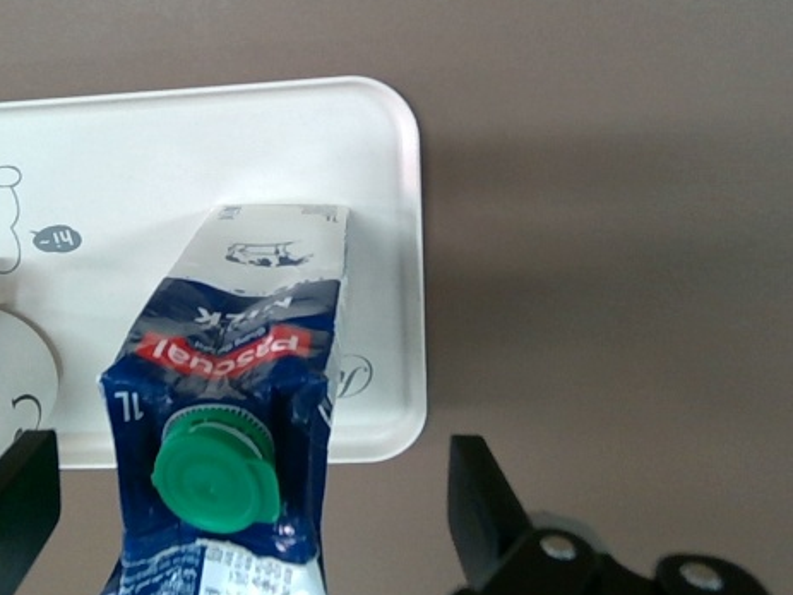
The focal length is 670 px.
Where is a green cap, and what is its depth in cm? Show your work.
Position in the image: (214, 477)
Opposite edges: (215, 405), (215, 532)
Span in the image = 532 − 405 = 127 px
Actual span ≈ 3.4 cm
Depth = focal length × actual span / span in the image = 670 × 3.4 / 127 = 17.9 cm
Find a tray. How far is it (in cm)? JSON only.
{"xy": [81, 198], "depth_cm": 36.7}
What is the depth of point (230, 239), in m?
0.307
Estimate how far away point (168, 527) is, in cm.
18.1
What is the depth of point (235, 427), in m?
0.174
